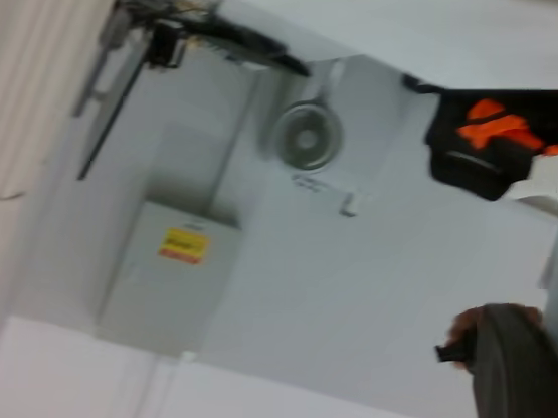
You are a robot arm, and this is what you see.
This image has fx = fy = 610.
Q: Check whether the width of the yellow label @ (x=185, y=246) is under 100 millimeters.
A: no
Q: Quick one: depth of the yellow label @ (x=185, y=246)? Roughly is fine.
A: approx. 247 centimeters
